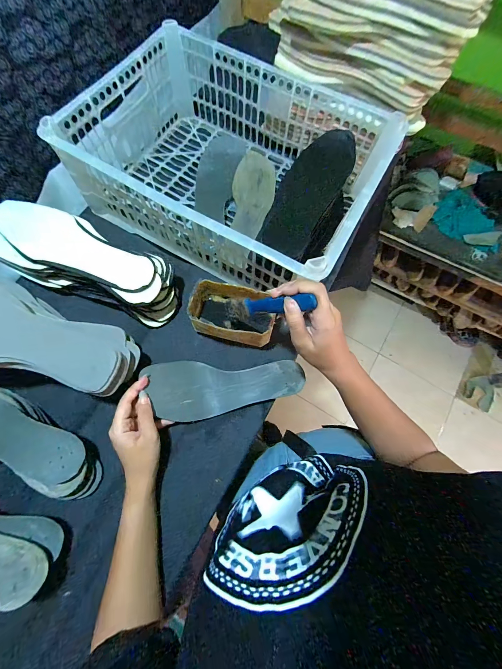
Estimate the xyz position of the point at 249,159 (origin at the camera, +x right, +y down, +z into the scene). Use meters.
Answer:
(-0.002, -0.328, 0.498)

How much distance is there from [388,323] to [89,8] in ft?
5.080

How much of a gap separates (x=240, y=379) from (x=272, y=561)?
0.733ft

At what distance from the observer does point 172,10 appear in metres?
0.656

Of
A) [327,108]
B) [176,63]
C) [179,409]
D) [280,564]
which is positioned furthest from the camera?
[176,63]

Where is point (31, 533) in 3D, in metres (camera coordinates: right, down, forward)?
(-0.260, 0.236, 0.315)

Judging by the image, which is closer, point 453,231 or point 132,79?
point 132,79

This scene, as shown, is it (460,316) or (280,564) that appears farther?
(460,316)

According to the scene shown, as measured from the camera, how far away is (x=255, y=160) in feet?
1.647

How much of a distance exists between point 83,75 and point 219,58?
0.308 meters

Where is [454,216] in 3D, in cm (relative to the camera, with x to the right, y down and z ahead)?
(61.7, -35.9, 80.7)

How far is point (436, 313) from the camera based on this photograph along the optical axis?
4.188 ft

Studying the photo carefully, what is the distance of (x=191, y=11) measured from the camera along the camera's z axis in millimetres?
697

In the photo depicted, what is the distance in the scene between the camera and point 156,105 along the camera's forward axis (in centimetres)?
49.8

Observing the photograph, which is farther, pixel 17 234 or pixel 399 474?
pixel 17 234

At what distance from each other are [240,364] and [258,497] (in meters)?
0.184

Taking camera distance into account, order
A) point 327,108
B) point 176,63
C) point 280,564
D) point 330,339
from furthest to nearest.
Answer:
point 176,63 → point 327,108 → point 330,339 → point 280,564

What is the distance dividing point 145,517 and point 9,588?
15.0 cm

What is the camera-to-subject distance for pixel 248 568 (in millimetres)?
213

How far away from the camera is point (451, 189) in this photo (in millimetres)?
837

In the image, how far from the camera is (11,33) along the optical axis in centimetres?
42.9

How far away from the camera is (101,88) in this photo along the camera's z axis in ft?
1.314

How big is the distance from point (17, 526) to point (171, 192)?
0.550 m
